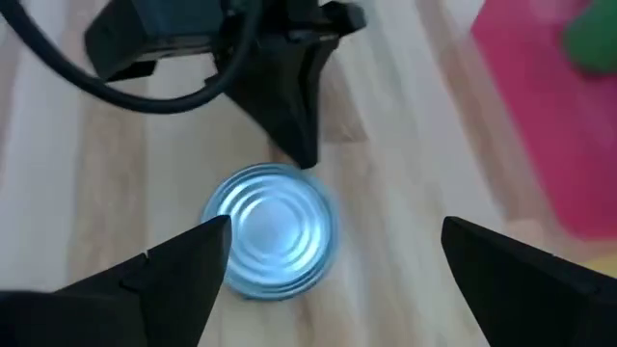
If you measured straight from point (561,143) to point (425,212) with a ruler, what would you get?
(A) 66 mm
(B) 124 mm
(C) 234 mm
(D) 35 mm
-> (B)
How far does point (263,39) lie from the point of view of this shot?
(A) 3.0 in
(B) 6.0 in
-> (B)
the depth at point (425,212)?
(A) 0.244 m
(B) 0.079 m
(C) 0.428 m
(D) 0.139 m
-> (A)
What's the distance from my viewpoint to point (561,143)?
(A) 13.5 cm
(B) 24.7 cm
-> (B)
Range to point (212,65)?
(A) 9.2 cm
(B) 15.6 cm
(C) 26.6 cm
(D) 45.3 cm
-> (C)
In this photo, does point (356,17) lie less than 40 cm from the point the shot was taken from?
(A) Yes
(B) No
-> (A)
